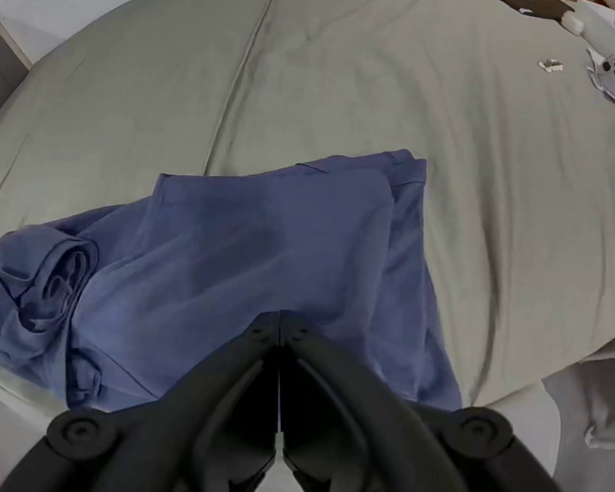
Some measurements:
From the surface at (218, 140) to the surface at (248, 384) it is 0.226 metres.
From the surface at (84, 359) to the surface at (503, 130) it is 0.394 metres.
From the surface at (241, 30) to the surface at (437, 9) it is 0.300 metres.
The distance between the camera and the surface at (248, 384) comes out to 0.073 metres.
